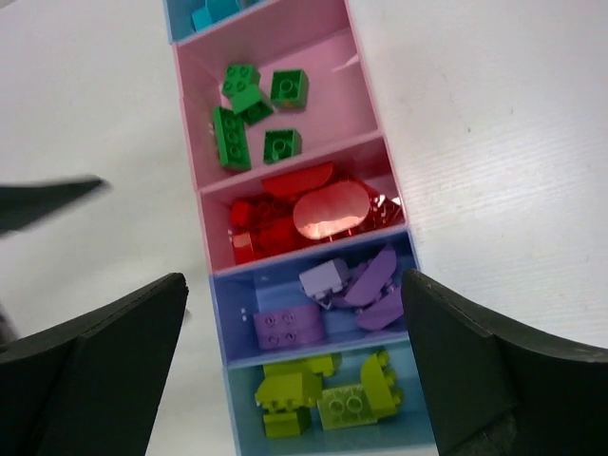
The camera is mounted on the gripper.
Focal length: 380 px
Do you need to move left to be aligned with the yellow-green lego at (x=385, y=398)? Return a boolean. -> false
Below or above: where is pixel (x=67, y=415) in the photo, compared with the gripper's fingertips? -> below
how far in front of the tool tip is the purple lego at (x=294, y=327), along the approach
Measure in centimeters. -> roughly 6.1 centimeters
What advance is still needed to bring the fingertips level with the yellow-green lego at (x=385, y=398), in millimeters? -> roughly 7 millimeters
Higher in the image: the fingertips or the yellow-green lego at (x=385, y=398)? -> the fingertips
